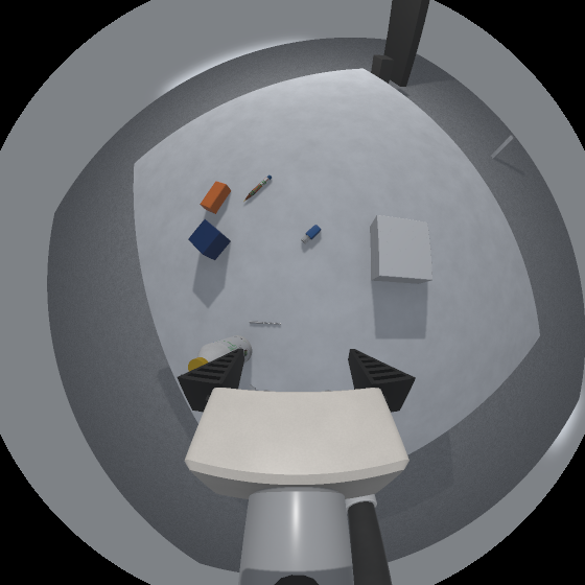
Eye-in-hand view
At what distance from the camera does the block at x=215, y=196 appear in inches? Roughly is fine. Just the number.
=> 15
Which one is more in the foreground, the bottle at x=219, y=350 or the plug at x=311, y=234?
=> bottle
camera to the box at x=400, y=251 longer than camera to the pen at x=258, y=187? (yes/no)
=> No
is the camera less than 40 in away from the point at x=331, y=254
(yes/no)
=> Yes
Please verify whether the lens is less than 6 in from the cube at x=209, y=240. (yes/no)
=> No
